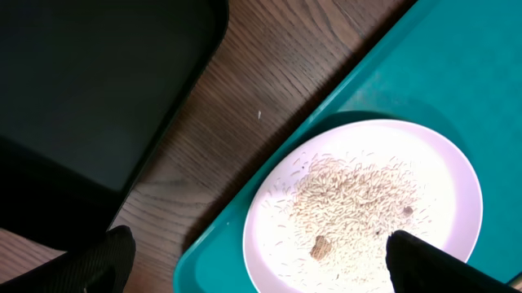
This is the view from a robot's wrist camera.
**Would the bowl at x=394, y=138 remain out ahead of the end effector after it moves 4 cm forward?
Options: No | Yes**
Yes

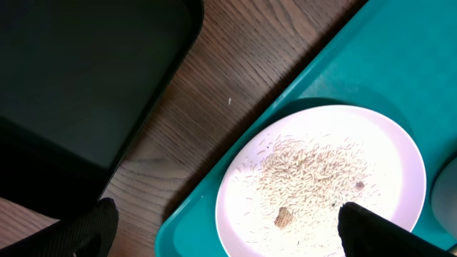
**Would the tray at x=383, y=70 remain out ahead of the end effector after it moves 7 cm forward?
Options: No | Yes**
Yes

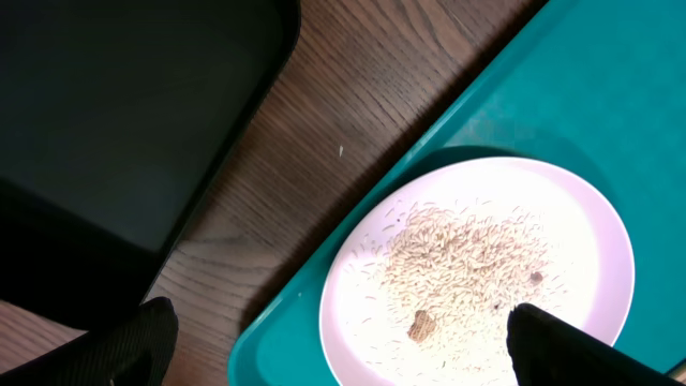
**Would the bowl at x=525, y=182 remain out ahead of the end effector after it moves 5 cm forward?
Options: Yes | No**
Yes

